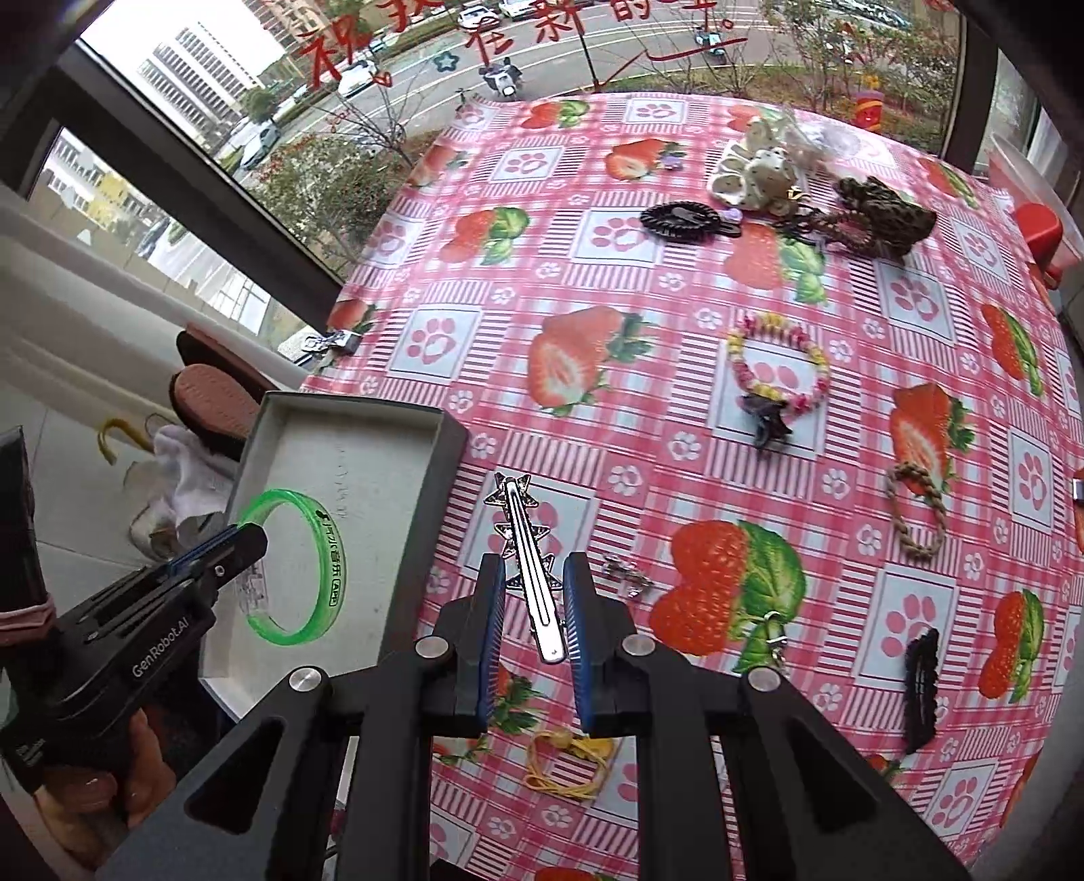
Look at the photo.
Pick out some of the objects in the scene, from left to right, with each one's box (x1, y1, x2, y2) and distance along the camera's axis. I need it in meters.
brown slipper: [169, 364, 259, 462]; 0.453 m
brown slipper: [176, 324, 276, 403]; 0.490 m
grey cardboard box: [200, 392, 467, 718]; 0.291 m
silver star hair clip: [484, 472, 566, 664]; 0.128 m
yellow hair tie: [524, 728, 614, 800]; 0.191 m
black hair clip: [640, 201, 741, 243]; 0.275 m
pink yellow beaded bracelet: [727, 312, 830, 415]; 0.236 m
black hair clip: [739, 393, 792, 451]; 0.202 m
black hair clip: [772, 207, 827, 248]; 0.247 m

